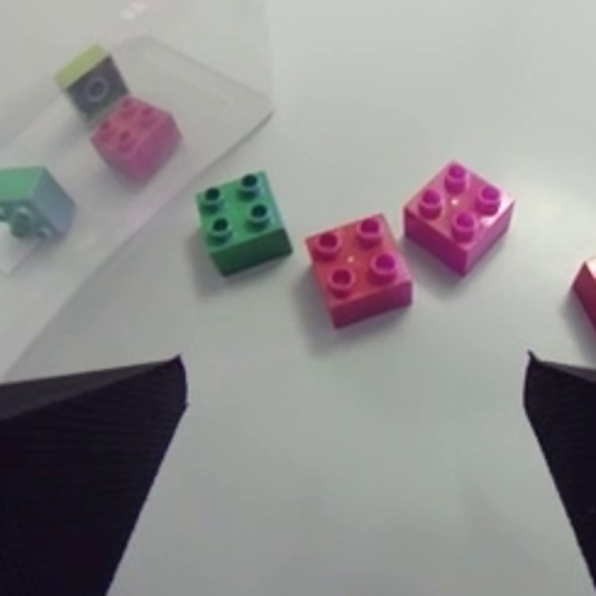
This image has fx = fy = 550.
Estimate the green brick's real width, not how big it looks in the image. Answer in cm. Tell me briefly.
The green brick: about 3.2cm.

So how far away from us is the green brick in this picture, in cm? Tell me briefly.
About 21.5cm from the camera.

